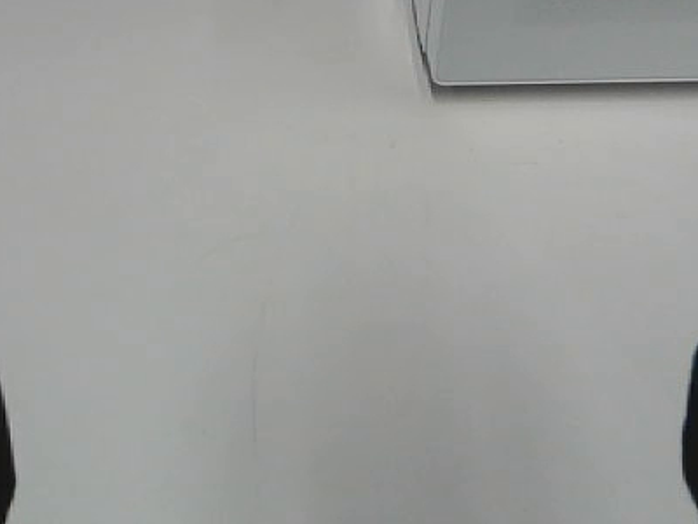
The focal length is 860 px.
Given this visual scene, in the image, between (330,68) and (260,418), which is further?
(330,68)

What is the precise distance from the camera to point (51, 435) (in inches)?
15.33

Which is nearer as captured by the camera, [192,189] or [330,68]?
[192,189]

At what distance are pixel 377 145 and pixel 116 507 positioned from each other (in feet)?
0.805

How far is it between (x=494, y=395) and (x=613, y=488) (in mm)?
62

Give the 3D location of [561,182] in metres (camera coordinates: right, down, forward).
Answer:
(0.121, -0.045, 0.491)

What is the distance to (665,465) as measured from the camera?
38.8cm

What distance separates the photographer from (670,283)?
0.448m

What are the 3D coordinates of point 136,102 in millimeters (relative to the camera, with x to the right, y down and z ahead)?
(-131, -99, 525)

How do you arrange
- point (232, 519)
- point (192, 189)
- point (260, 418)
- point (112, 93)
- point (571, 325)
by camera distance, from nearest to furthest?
1. point (232, 519)
2. point (260, 418)
3. point (571, 325)
4. point (192, 189)
5. point (112, 93)

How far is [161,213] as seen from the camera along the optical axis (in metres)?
0.470

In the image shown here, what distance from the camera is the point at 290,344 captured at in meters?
0.421

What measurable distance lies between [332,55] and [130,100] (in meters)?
0.134

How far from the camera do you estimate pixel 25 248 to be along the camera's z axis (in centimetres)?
45.3

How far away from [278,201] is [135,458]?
160 millimetres

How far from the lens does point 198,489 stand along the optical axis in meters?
0.376

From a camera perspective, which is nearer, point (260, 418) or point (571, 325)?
point (260, 418)

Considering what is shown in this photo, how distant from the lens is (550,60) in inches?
20.00

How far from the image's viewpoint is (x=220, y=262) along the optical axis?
0.450m

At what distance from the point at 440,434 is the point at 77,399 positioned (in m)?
0.165

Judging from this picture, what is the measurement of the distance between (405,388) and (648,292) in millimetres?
138

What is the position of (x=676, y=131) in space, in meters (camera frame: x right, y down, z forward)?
(0.196, -0.078, 0.517)

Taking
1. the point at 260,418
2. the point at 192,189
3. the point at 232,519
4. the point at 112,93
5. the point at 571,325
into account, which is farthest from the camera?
the point at 112,93
